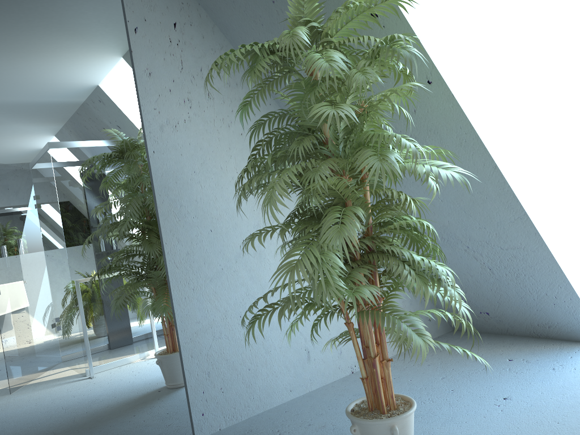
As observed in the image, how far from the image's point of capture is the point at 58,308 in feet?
7.67

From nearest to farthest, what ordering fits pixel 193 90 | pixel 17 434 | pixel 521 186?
pixel 17 434, pixel 521 186, pixel 193 90

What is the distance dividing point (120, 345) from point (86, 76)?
53.3 inches

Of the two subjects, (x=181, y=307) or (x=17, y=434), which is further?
(x=181, y=307)

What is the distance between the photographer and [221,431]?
8.87 ft

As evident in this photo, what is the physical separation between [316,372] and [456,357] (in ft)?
3.09

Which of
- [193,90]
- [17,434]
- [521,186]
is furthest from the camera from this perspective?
[193,90]

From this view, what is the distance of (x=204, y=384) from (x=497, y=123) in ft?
6.80

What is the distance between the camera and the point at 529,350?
3.17m

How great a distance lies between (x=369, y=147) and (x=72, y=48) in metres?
1.67

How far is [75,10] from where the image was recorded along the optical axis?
2.53 m

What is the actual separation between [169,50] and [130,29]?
0.75 ft

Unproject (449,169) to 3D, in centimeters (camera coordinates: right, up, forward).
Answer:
(54, 16, 169)

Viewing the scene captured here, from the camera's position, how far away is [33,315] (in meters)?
2.28

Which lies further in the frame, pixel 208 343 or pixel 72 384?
pixel 208 343

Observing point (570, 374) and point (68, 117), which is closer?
point (68, 117)

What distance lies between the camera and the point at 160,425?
2.56 m

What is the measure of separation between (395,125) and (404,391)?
1.49 m

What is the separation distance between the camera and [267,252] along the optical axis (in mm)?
3026

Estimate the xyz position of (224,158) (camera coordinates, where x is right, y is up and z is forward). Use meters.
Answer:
(-0.38, 0.34, 2.92)

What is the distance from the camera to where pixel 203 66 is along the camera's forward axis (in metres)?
2.90

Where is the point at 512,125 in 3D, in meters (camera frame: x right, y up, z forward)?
(1.19, 0.49, 2.69)

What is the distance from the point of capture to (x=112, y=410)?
7.98 feet
